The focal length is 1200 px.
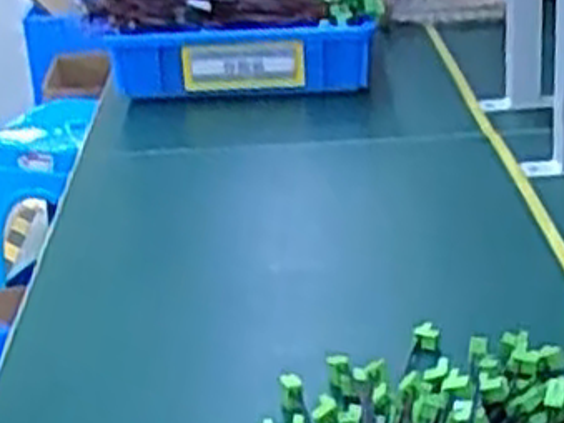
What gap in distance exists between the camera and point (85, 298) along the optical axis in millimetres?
897

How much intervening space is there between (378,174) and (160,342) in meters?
0.282

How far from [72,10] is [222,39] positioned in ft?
3.497

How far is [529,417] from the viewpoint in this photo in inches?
26.14

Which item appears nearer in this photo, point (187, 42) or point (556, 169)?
point (556, 169)

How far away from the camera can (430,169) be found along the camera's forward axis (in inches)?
40.18

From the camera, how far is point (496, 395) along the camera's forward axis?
681 mm

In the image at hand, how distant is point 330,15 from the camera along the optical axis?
1.143 m

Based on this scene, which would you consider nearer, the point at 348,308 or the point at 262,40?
the point at 348,308

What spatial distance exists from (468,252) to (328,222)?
0.432ft

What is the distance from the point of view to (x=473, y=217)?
93.8 cm

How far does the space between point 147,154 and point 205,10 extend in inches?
5.94

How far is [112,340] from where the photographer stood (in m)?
0.845

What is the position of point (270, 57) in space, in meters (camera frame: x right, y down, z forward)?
(-0.011, -0.146, 1.128)

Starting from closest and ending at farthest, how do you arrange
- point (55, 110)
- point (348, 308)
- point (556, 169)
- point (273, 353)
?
point (273, 353) → point (348, 308) → point (556, 169) → point (55, 110)

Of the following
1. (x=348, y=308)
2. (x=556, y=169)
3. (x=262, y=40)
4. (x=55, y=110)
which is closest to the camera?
(x=348, y=308)

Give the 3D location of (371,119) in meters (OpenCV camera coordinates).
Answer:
(0.083, -0.085, 1.098)

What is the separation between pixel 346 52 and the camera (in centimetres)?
112.2

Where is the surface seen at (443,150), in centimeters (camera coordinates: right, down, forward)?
(14.0, -5.3, 103.6)

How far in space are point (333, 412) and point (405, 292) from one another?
199 mm

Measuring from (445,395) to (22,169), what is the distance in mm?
1167

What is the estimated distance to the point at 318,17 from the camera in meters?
1.149

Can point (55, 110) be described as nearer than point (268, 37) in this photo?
No
